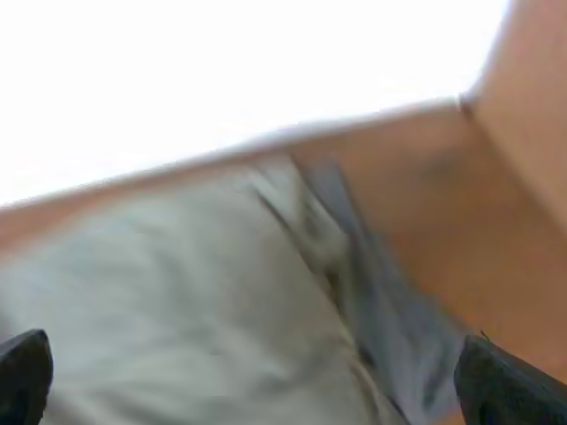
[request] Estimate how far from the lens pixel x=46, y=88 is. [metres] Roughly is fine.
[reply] Approximately 0.31 m
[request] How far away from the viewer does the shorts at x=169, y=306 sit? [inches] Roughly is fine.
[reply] Approximately 14 in
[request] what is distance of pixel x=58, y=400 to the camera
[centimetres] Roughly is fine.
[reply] Approximately 30 cm
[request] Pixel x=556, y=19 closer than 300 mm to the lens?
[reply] No
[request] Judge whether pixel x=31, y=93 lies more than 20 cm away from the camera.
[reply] Yes
